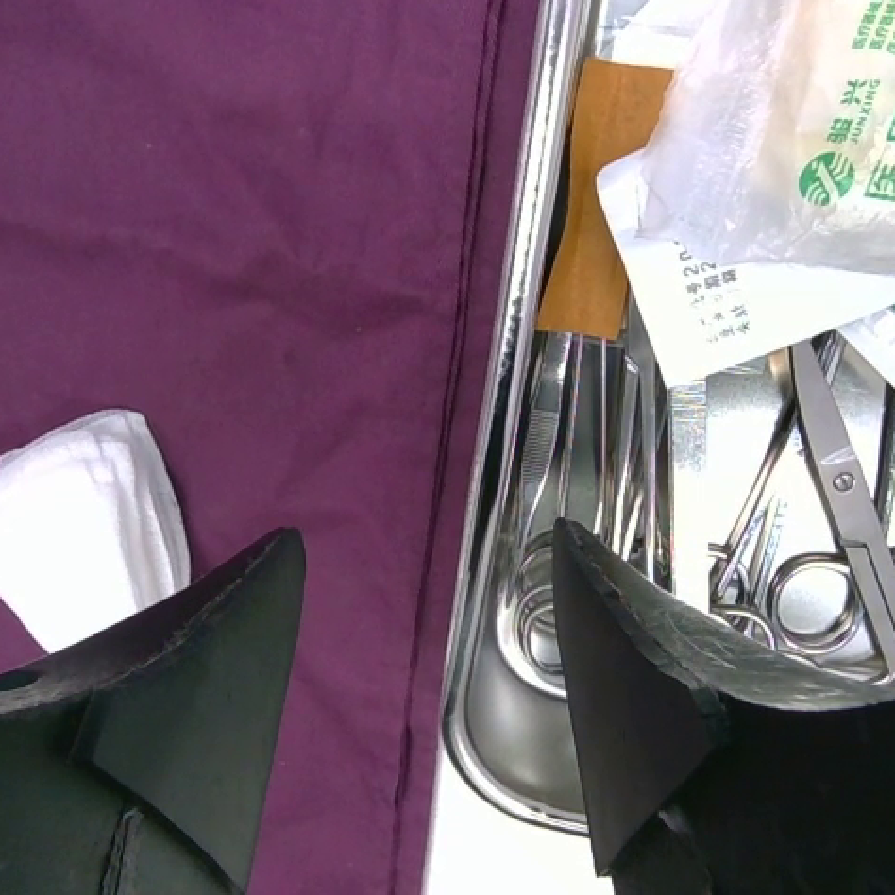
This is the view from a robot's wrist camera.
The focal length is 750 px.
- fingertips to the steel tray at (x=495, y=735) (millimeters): 78
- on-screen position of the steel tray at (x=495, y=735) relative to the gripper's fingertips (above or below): below
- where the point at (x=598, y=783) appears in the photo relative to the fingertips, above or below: below
